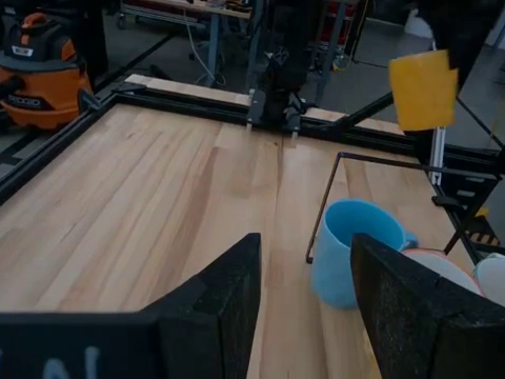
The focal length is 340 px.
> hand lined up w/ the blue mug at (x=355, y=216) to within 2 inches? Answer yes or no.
no
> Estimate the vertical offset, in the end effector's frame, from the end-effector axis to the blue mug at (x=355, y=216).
4.4 inches down
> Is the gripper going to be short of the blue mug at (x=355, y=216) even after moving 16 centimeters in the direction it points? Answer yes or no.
yes
